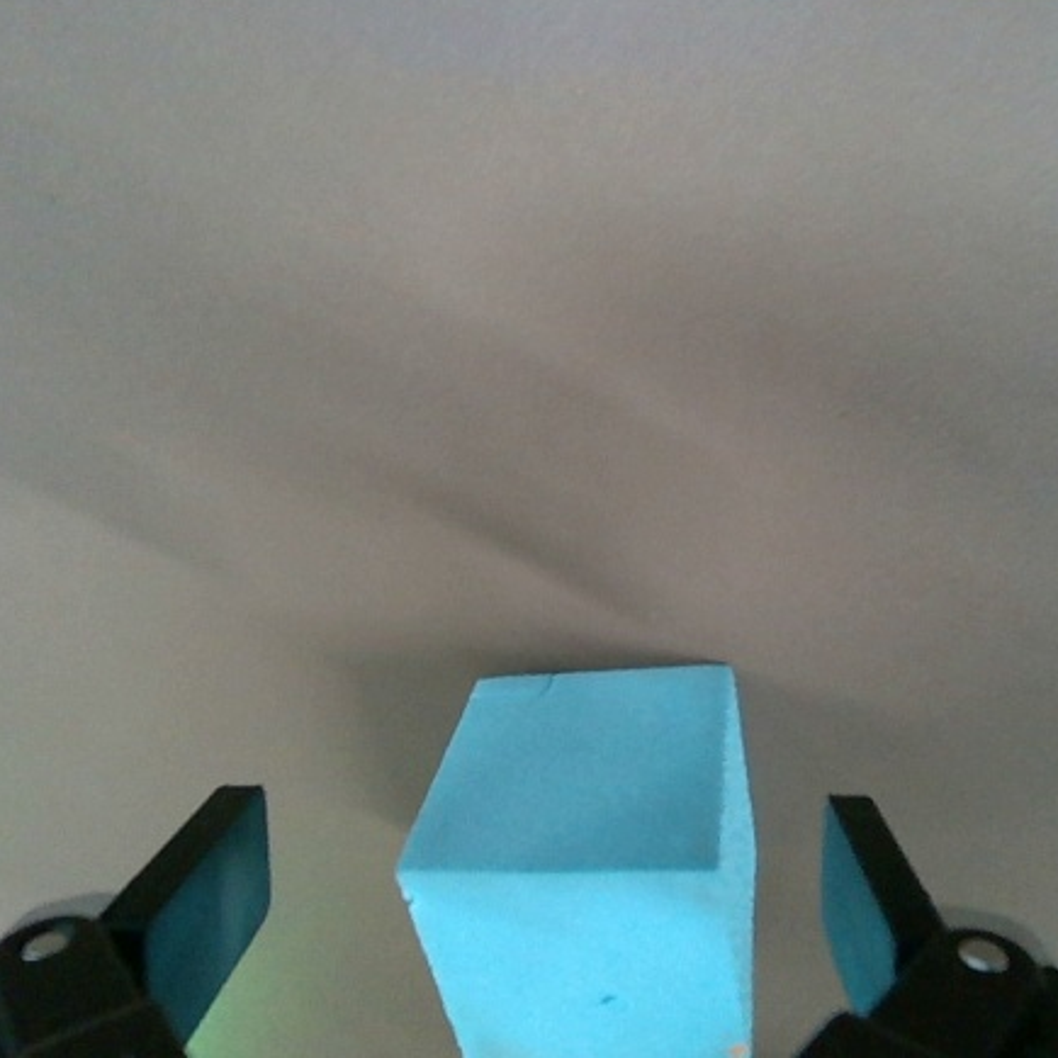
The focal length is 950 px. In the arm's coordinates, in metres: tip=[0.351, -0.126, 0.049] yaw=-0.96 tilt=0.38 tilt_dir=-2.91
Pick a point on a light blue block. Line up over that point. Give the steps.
Light blue block: pixel (587, 864)
Spot straight below the gripper: (597, 646)
Error right in the image ~ 0.007 m
Error up in the image ~ -0.010 m
Image right, in the arm's axes = (cos(yaw), sin(yaw)) = (cos(-0.96), sin(-0.96)) = (0.574, -0.819)
Image up, in the arm's axes = (-sin(yaw), cos(yaw)) = (0.819, 0.574)
Move = error right * image right + error up * image up = 0.007 * (0.574, -0.819) + (-0.010) * (0.819, 0.574) = (-0.004, -0.011) m
New position = tip + move = (0.351, -0.126) + (-0.004, -0.011) = (0.347, -0.137) m
Length of the move = sqrt((-0.004)**2 + (-0.011)**2) = 0.012 m
Lined up before the move (within 0.02 m)? 0.012 < 0.02, so yes
